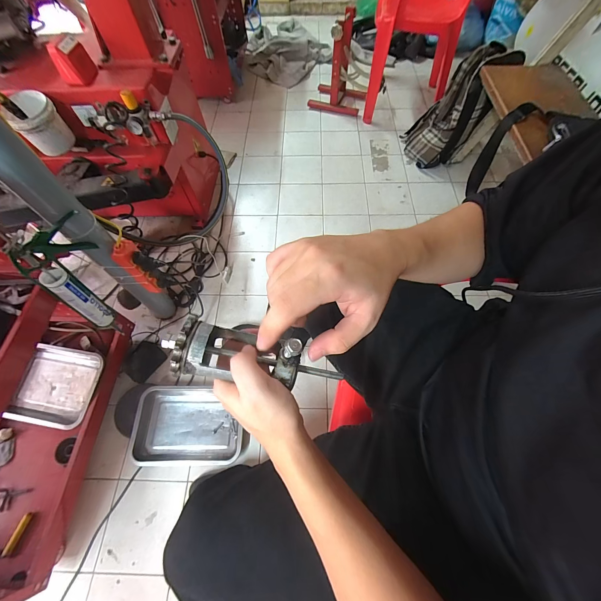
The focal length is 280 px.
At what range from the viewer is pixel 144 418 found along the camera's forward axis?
0.856 m

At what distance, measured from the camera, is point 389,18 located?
1287 millimetres

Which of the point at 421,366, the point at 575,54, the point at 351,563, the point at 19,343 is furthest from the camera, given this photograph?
the point at 575,54

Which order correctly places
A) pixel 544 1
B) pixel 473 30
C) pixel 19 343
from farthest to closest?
pixel 473 30, pixel 544 1, pixel 19 343

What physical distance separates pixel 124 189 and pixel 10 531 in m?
0.974

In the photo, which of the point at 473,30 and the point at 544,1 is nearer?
the point at 544,1

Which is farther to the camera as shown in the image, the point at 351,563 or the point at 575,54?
the point at 575,54

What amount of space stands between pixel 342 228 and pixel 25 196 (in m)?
1.005

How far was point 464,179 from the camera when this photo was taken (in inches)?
52.80

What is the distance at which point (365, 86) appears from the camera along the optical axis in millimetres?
1642

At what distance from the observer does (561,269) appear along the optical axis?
0.697 feet

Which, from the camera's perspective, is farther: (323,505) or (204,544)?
(204,544)

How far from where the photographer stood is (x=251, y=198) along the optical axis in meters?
1.315

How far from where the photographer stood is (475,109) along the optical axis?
3.797 ft

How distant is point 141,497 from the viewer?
80.1 centimetres

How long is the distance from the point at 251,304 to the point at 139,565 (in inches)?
31.14

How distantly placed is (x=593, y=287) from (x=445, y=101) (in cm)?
133.5

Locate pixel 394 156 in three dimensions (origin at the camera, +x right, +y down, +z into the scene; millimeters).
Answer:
(485, -742, 1440)

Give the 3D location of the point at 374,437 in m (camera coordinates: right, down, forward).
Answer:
(0.099, 0.183, 0.372)

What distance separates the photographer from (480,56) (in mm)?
1065

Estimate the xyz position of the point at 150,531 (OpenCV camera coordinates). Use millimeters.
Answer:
(-409, 628, 763)

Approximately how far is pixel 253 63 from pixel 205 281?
1.856 metres

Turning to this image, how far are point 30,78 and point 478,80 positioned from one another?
5.011ft
